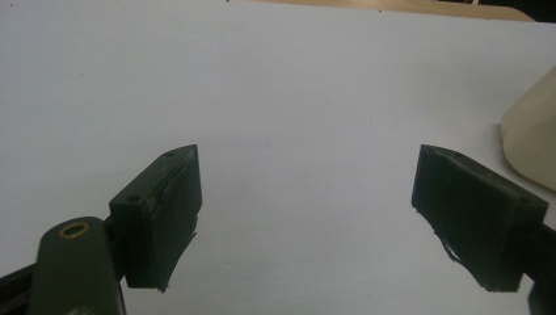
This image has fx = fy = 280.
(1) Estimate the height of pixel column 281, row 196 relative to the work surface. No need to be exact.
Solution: 0 cm
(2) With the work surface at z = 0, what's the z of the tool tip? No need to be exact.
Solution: 5 cm
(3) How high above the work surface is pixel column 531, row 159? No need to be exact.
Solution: 2 cm
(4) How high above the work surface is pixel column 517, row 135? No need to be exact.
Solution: 2 cm
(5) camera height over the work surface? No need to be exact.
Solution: 14 cm
